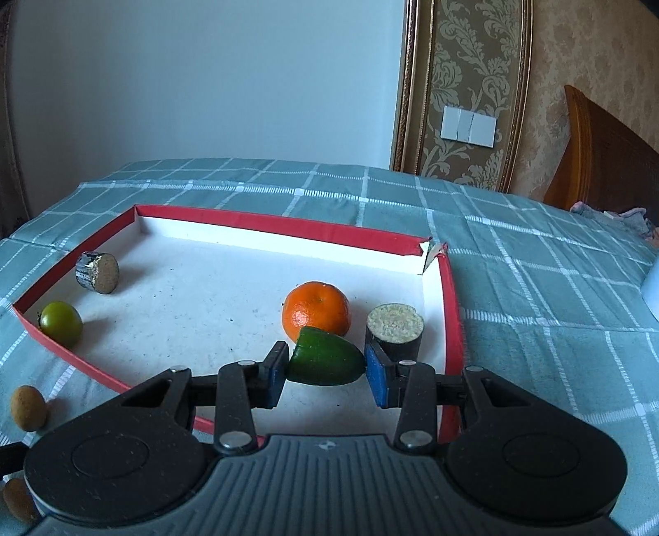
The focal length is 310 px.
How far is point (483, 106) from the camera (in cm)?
66.7
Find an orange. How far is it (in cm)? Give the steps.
Location: (314, 304)
Endpoints: (282, 313), (348, 306)
Span in the image = √((348 − 282)² + (313 − 306)²) = 66 px
Physical span ≈ 4.1 cm
Depth = focal length × physical span ÷ span in the image = 310 × 4.1 ÷ 66 = 19.3 cm
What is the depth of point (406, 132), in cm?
69.2
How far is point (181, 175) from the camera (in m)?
0.495
